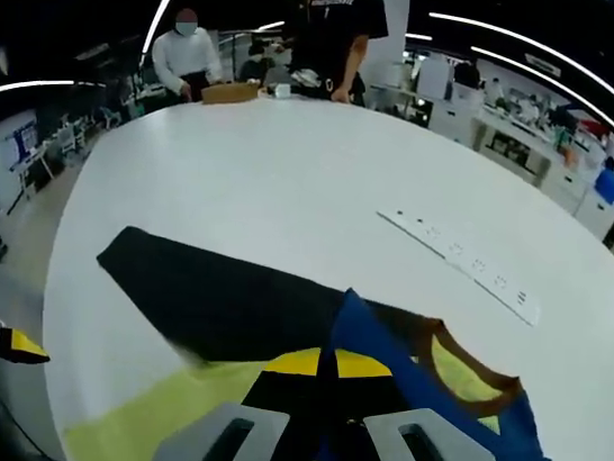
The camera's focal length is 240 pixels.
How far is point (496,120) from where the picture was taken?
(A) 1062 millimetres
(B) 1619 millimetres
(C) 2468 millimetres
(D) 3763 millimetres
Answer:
(B)
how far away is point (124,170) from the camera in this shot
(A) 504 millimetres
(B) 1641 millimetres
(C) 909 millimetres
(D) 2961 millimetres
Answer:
(A)
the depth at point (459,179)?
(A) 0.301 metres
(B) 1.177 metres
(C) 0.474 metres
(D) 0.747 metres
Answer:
(C)
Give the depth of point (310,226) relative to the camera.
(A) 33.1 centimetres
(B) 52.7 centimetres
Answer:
(A)
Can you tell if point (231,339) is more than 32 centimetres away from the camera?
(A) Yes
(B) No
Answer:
(B)
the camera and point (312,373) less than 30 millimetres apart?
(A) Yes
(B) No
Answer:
(B)
